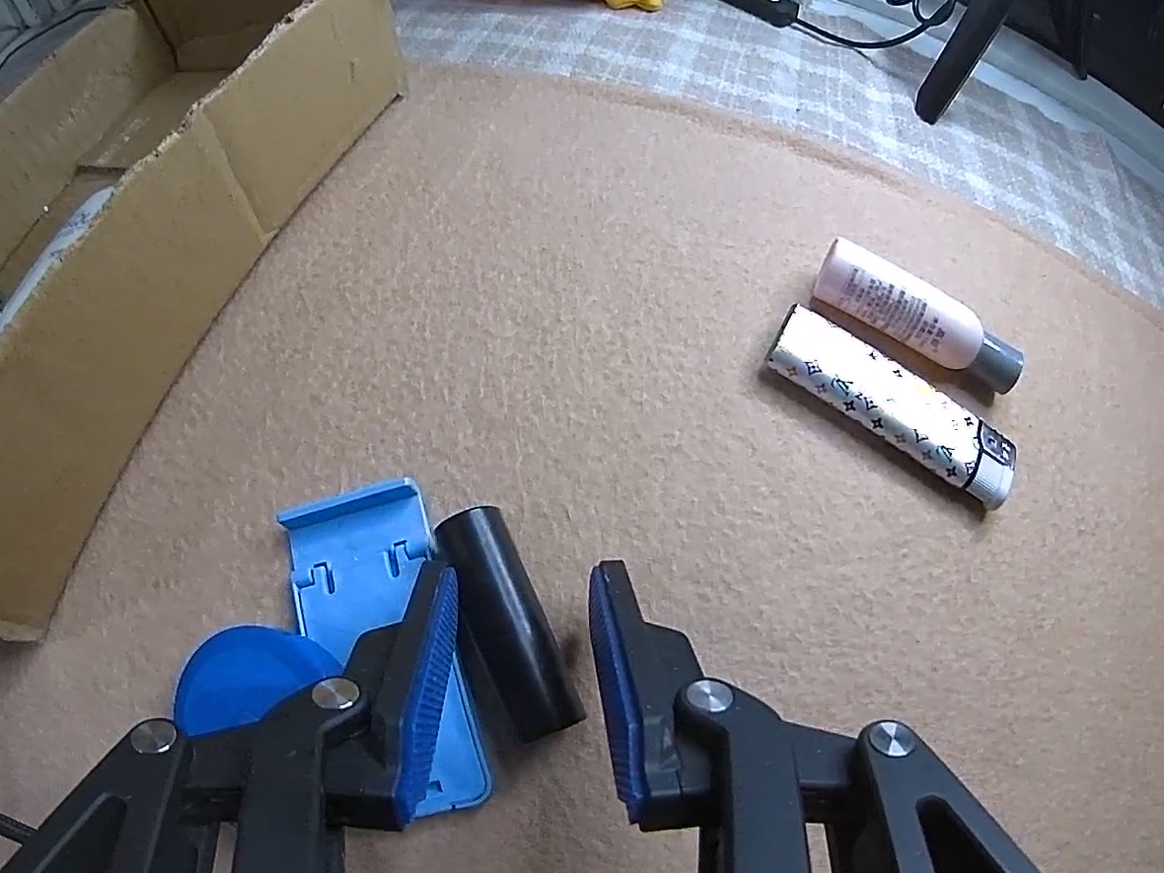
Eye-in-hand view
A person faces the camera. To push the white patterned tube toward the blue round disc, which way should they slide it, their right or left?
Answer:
Right.
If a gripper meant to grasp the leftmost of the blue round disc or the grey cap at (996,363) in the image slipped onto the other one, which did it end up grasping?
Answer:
The grey cap.
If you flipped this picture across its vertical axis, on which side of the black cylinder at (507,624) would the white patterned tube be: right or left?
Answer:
Left.
